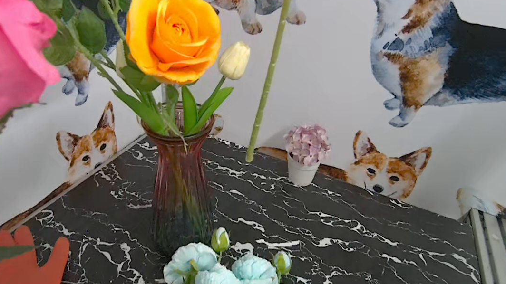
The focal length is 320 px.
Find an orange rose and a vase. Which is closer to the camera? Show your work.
Orange rose: at (174, 23), depth: about 24.5 cm
Vase: at (180, 208), depth: about 45.1 cm
Comparison: 24.5 < 45.1
Closer: orange rose
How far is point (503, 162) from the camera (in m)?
0.574
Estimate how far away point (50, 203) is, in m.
0.595
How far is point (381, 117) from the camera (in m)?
0.647
